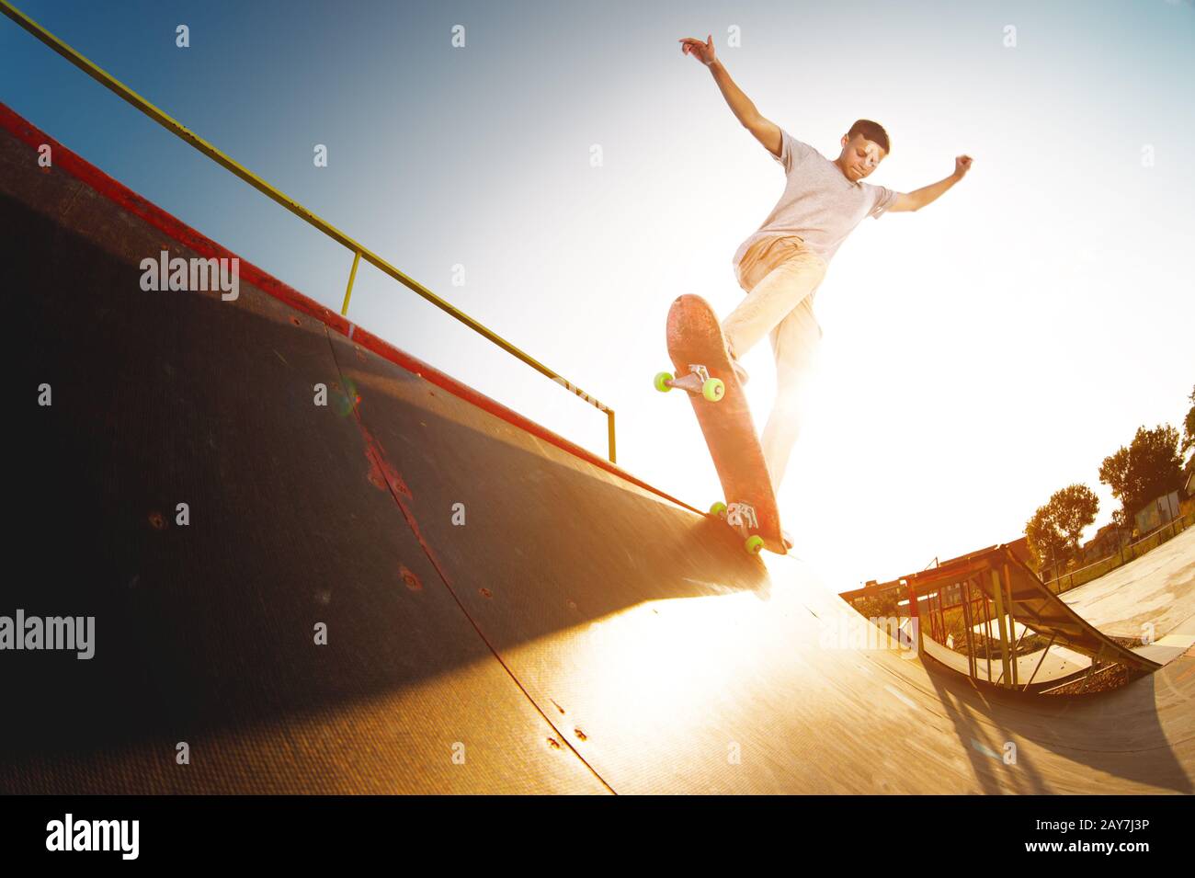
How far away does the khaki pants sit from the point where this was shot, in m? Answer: roughly 2.2 metres
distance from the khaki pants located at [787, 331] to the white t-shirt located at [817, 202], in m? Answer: roughly 0.4 metres
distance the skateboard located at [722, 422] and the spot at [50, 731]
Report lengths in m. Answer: roughly 1.6 metres
